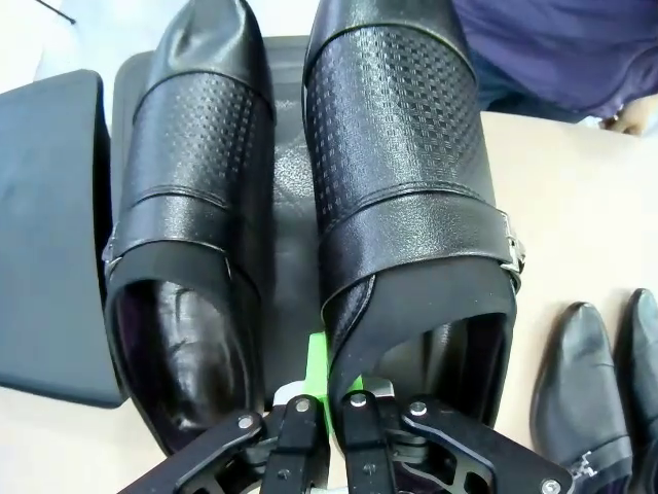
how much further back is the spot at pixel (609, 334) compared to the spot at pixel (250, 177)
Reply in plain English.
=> Taking the spot at pixel (250, 177) as the reference, the spot at pixel (609, 334) is farther away by 6.3 in.
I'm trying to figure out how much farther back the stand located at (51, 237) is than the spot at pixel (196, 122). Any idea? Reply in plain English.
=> The difference in camera distance, the stand located at (51, 237) minus the spot at pixel (196, 122), is 2.0 in.
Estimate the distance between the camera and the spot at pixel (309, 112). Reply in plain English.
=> The spot at pixel (309, 112) appears at a camera distance of 4.7 in.
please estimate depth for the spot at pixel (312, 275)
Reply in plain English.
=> The range from the camera to the spot at pixel (312, 275) is 9.1 in.
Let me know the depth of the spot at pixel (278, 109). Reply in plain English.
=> From the viewpoint of this photo, the spot at pixel (278, 109) is 8.5 in away.
